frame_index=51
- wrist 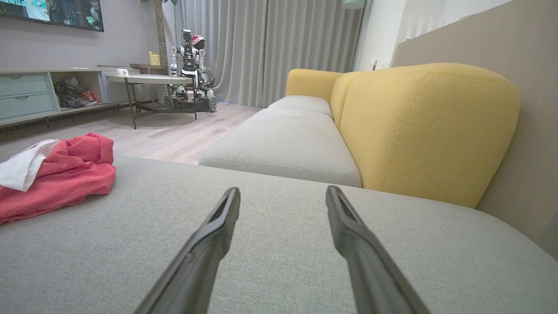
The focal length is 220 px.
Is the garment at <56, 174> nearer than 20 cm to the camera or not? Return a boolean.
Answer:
False
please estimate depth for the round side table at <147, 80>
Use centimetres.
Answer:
The round side table at <147, 80> sits about 194 cm away.
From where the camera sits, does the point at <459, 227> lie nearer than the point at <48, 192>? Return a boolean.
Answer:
False
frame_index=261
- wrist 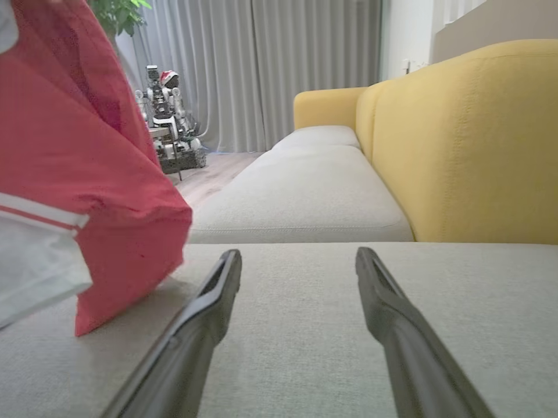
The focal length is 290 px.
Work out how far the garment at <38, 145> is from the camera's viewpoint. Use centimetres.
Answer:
22 cm.
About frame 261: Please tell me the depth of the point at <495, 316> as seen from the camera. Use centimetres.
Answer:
It's about 27 cm away.
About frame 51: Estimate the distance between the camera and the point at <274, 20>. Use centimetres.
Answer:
Around 334 cm.
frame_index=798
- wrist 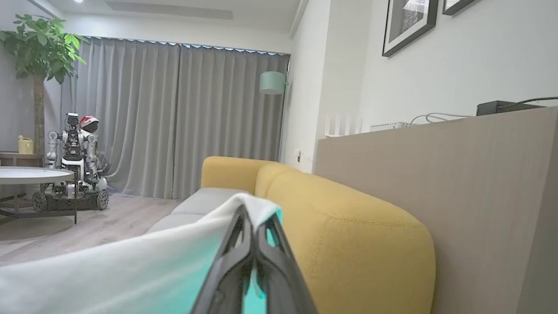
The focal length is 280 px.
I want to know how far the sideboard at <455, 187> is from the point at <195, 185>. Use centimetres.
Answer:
Approximately 356 cm.
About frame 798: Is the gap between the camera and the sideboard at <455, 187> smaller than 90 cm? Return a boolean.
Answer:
True
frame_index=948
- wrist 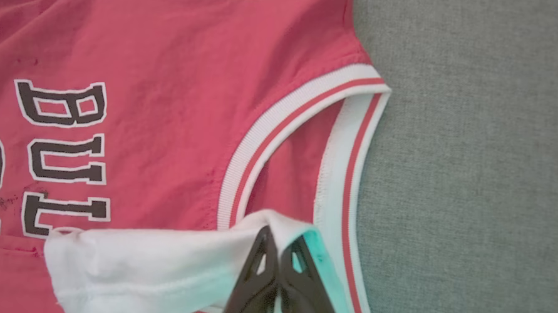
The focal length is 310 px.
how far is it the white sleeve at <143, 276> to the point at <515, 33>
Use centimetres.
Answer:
Roughly 25 cm.
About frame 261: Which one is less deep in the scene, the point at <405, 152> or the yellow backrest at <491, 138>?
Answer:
Closer: the yellow backrest at <491, 138>
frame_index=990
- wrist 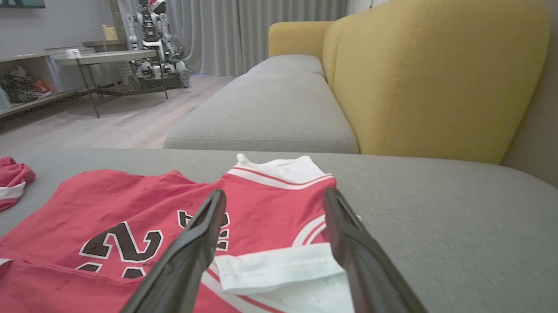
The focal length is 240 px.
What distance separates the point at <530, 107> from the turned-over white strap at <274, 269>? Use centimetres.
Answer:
That's roughly 66 cm.
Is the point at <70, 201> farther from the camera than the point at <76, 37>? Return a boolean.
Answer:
False
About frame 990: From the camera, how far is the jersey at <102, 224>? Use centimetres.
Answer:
I'd say 27 cm.
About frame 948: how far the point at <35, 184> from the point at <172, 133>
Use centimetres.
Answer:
~10 cm
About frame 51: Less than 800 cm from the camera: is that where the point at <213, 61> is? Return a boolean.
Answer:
True
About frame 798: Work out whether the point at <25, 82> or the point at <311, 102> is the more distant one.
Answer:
The point at <25, 82> is further.
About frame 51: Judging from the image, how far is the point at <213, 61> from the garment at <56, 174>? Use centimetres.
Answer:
About 402 cm, straight-line.
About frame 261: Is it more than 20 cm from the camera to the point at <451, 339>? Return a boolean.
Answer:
True
